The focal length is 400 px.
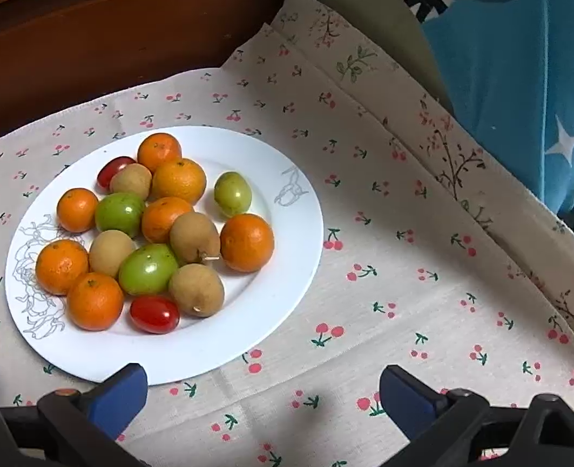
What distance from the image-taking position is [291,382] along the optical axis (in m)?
0.18

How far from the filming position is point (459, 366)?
190mm

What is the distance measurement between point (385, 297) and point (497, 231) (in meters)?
0.08

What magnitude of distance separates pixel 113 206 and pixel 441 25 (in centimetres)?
21.6

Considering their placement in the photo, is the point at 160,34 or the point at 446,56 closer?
the point at 446,56

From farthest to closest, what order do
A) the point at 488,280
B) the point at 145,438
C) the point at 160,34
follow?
the point at 160,34 → the point at 488,280 → the point at 145,438

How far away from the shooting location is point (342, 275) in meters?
0.23

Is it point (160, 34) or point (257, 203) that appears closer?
point (257, 203)

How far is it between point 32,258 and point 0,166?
14.8cm

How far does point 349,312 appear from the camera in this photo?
0.21 metres

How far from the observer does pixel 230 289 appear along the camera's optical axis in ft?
0.71

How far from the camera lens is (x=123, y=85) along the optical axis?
380mm

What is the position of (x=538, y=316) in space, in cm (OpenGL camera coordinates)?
(14.6, -4.4, -19.6)

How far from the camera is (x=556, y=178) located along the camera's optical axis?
17.6 cm

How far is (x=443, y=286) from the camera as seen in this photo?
22.2 centimetres

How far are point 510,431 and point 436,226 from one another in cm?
17.6

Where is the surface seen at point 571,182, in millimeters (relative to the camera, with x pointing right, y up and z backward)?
(159, 32, -182)

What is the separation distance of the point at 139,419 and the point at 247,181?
0.17 m

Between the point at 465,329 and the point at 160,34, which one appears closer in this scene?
the point at 465,329

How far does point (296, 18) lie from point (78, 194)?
0.25 metres

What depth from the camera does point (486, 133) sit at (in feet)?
0.62

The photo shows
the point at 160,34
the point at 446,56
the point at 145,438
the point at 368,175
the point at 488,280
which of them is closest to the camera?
the point at 145,438

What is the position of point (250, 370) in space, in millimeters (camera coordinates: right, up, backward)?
(-18, -67, -190)
